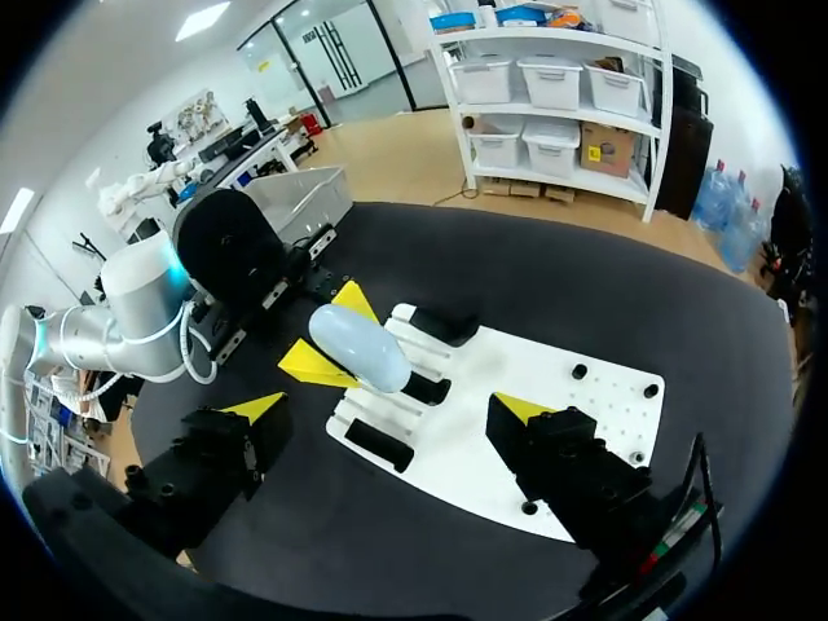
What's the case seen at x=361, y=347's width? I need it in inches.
1.0

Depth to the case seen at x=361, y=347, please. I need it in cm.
11.5

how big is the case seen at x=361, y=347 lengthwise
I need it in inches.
2.2

